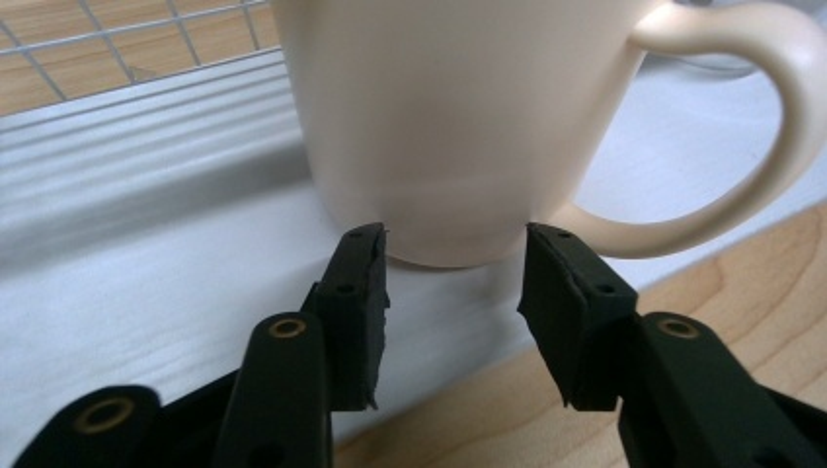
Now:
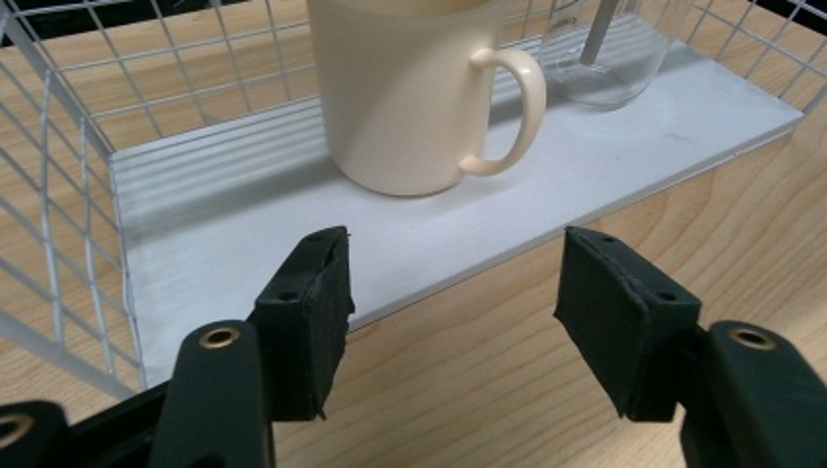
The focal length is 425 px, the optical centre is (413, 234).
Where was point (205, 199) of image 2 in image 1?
[109, 206]
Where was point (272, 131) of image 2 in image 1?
[225, 96]
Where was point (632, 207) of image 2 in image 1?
[768, 233]
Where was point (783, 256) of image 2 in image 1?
out of view
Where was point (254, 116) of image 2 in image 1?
[202, 71]
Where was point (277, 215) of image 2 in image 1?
[217, 237]
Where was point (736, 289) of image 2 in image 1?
out of view
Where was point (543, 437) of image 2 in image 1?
out of view
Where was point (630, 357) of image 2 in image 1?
on the gripper
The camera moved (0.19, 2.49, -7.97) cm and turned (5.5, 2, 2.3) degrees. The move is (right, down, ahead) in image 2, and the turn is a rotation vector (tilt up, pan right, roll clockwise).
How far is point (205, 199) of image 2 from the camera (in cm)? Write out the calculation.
In image 1: (109, 206)
Lens distortion: small
Without the rotation = (109, 206) rotated by (-5.5, -2, -2.3) degrees = (86, 259)
Parallax in x = 86 - 205 = -119 px
Pixels from centre = 86 - 413 = -327 px
Depth = (focal length · move right - pixels from centre · move ahead) / parallax = (425 · 0.19 - (-327) · (-7.97)) / (-119) = (80.75 - 2606.19) / (-119) = -2525.44 / (-119) = 21.2 cm
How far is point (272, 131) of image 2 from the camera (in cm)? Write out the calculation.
In image 1: (225, 96)
Lens distortion: small
Without the rotation = (225, 96) rotated by (-5.5, -2, -2.3) degrees = (207, 146)
Parallax in x = 207 - 272 = -65 px
Pixels from centre = 207 - 413 = -206 px
Depth = (focal length · move right - pixels from centre · move ahead) / parallax = (425 · 0.19 - (-206) · (-7.97)) / (-65) = (80.75 - 1641.82) / (-65) = -1561.07 / (-65) = 24.0 cm
